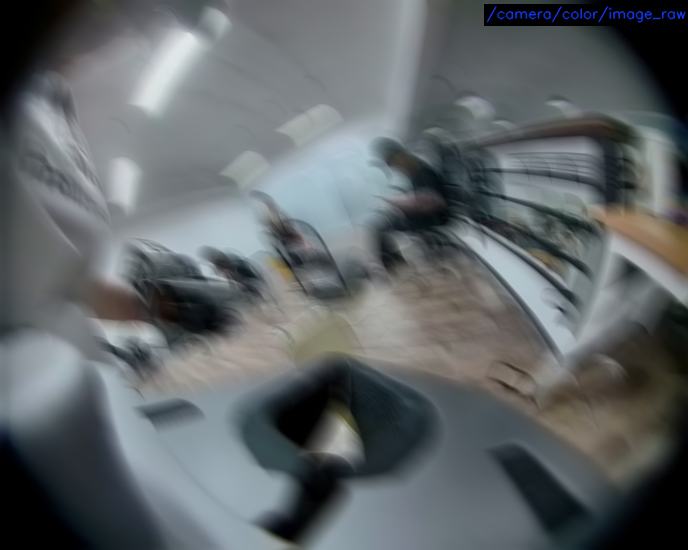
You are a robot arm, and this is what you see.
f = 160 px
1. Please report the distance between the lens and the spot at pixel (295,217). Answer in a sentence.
It's 5.2 metres away.
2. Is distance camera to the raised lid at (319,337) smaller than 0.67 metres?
yes
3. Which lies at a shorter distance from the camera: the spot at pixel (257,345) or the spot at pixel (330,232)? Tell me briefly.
The spot at pixel (257,345), it seems.
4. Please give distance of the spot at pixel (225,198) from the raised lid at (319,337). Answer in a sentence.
I get 6.6 metres.
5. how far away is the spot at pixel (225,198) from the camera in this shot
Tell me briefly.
About 4.6 metres.
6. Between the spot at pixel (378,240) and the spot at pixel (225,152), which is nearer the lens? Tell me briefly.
The spot at pixel (378,240), by the look of it.
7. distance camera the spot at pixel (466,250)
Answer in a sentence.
I'd estimate 1.4 metres.
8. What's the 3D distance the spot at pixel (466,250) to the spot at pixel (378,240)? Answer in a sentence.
That's roughly 0.9 metres.
